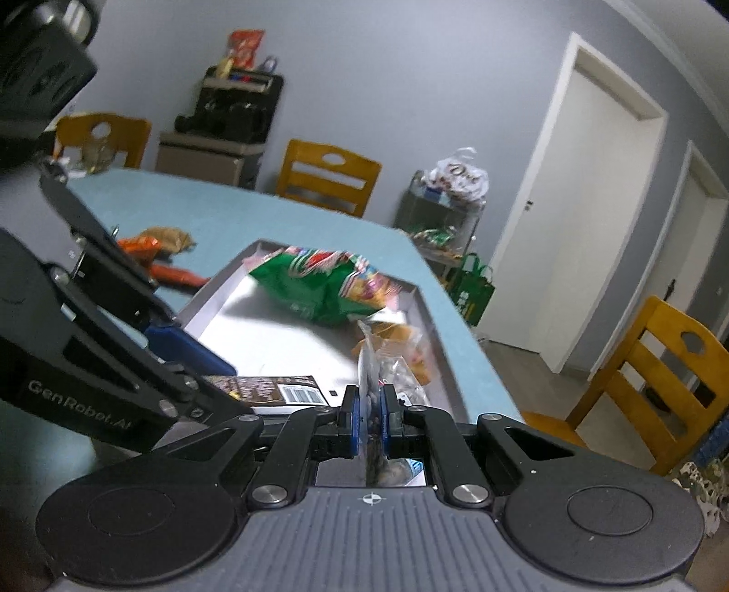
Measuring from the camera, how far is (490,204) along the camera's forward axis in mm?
1732

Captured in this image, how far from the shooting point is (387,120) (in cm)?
153.1

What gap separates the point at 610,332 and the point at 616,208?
3.074 ft

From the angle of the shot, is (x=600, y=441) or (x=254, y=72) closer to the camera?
(x=254, y=72)

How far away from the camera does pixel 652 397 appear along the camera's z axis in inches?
84.86

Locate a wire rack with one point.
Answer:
(444, 218)

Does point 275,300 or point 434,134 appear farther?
point 434,134

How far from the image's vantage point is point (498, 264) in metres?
1.872

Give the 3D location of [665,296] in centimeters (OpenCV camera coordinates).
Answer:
(273.0, -4.1, 220.6)

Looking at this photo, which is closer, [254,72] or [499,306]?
[254,72]

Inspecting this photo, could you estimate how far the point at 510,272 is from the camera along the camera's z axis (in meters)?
1.991

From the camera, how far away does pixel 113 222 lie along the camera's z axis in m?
0.410

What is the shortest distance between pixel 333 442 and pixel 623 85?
8.328 feet

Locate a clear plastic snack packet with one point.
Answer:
(371,364)

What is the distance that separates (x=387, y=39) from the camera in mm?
1349

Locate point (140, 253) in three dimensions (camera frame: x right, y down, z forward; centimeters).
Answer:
(-22.0, -4.5, 28.2)

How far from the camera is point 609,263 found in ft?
6.128

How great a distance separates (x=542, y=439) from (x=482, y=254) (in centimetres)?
190.6

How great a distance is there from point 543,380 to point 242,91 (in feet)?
8.055
